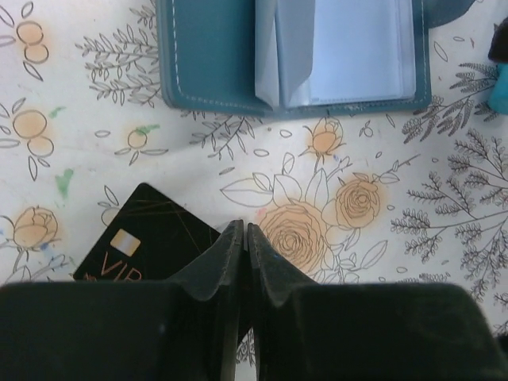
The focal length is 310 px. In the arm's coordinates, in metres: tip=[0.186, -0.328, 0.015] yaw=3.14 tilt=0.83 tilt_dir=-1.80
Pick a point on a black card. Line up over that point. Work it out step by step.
Black card: at (154, 237)
Spot straight below the gripper: (244, 230)
Error right in the image ~ -0.042 m
Error up in the image ~ -0.002 m
Image right, in the arm's axes = (cos(yaw), sin(yaw)) = (cos(3.14), sin(3.14)) = (-1.000, 0.002)
Image up, in the arm's axes = (-sin(yaw), cos(yaw)) = (-0.002, -1.000)
Move = error right * image right + error up * image up = -0.042 * (-1.000, 0.002) + (-0.002) * (-0.002, -1.000) = (0.042, 0.002) m
New position = tip + move = (0.186, -0.328) + (0.042, 0.002) = (0.228, -0.326) m
Distance to move = sqrt(0.042**2 + 0.002**2) = 0.042 m
Lined up before the move (within 0.02 m)? 0.042 >= 0.02, so no
